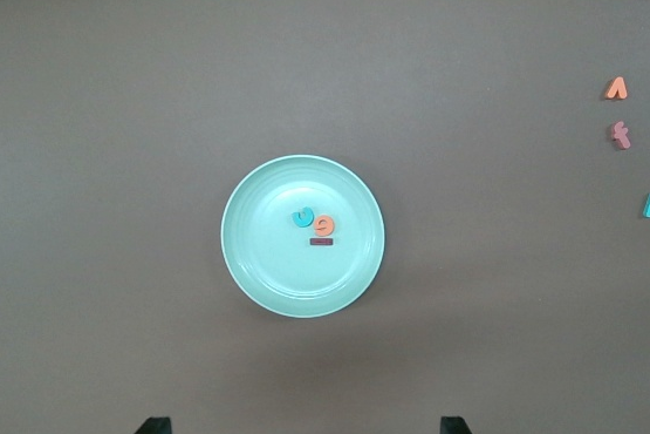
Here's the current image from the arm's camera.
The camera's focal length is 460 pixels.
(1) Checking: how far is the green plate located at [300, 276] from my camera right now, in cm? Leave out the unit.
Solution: 57.1
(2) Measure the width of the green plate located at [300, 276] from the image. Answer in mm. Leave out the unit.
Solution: 196
